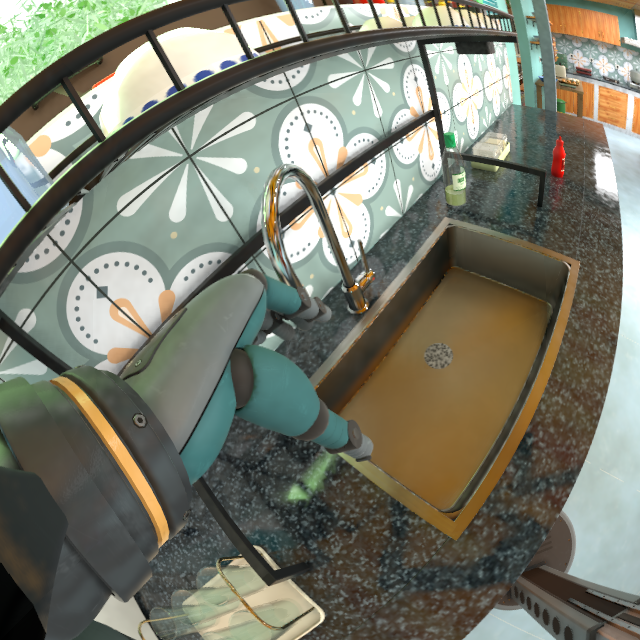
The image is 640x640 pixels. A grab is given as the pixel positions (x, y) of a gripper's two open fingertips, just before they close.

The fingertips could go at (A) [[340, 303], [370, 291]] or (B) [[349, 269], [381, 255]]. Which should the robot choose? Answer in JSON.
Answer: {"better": "A", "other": "misses"}

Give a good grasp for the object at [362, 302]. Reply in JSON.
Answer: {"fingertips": [[338, 297], [373, 288]]}

